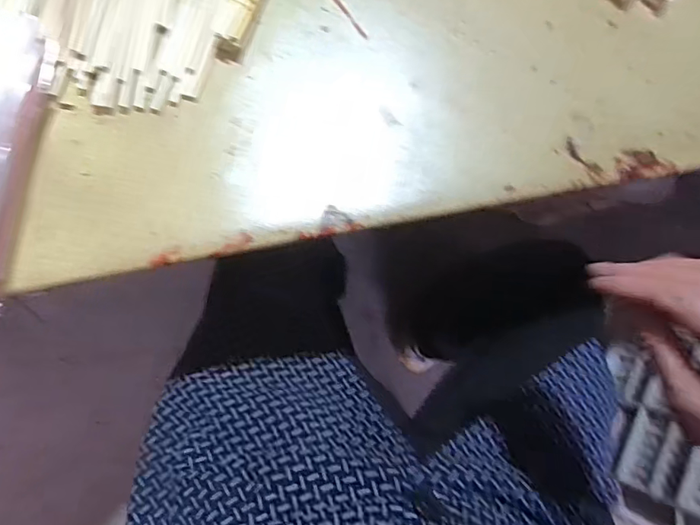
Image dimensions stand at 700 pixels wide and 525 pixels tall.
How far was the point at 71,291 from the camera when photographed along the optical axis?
1.015 m

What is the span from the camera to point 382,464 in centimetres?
42.1

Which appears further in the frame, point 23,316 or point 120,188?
point 23,316

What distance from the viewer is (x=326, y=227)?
0.333 meters

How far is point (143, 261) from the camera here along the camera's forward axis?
314 mm

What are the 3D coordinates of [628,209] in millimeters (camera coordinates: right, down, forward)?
(448, -92, 872)

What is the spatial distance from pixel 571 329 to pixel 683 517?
0.686 ft

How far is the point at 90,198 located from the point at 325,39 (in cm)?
19.7

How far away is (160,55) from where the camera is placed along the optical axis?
0.330m

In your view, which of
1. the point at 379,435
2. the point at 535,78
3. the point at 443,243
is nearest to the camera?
the point at 535,78

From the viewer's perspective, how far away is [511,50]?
0.363 metres

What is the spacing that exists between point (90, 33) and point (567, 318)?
493 mm

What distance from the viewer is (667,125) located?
37.8 cm

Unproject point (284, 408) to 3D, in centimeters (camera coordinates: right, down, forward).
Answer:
(-6.0, 12.7, 46.9)

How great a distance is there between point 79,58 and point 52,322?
2.814 feet

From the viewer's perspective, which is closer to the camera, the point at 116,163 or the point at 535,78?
the point at 116,163

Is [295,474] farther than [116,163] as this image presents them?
Yes

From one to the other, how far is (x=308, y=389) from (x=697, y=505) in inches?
15.23

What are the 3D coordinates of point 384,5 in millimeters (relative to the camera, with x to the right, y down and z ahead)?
(25, -190, 359)

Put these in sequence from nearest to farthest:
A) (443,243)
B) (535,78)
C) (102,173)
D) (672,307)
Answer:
(672,307) → (102,173) → (535,78) → (443,243)

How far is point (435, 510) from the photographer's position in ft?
1.319

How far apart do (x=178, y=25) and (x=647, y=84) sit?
0.345 m

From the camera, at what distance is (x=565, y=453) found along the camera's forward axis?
0.503 m
